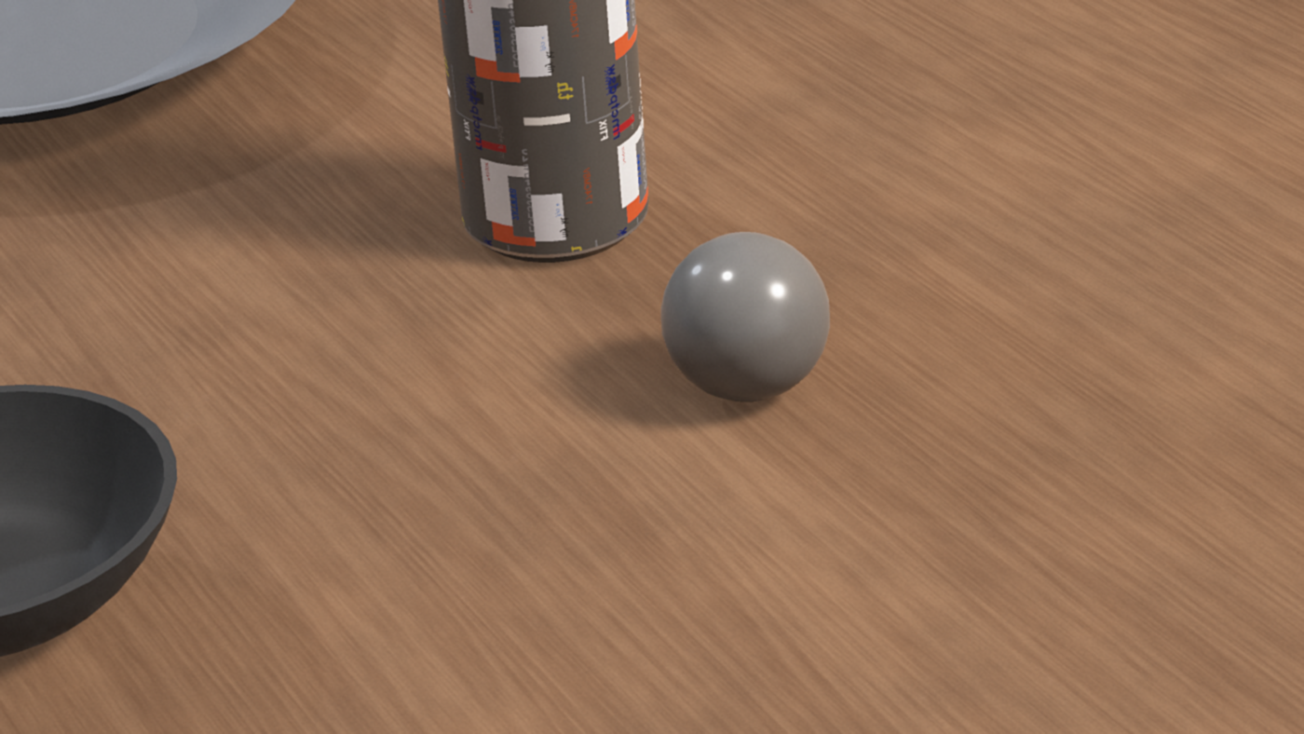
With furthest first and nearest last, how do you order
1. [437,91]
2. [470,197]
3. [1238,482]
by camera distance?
[437,91] → [470,197] → [1238,482]

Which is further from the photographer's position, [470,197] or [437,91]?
[437,91]

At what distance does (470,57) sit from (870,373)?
0.136 meters

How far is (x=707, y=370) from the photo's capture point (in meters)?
0.698

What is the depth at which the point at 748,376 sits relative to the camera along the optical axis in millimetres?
697

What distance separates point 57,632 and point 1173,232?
12.85 inches

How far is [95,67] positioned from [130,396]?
0.191 m

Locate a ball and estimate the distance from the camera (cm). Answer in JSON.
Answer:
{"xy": [745, 317], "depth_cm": 69.0}

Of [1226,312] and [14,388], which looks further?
[1226,312]

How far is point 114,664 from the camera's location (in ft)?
2.108

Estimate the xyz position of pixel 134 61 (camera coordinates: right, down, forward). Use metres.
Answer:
(-0.165, -0.097, 0.896)

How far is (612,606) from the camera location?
25.58 inches

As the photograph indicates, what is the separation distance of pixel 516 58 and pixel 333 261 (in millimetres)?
88

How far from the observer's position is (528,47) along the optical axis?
742mm

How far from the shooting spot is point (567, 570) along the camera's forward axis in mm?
662

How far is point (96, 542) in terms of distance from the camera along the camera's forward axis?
2.211 feet

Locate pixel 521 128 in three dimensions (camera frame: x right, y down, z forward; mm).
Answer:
(-35, -64, 756)

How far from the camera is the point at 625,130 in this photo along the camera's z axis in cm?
76.9
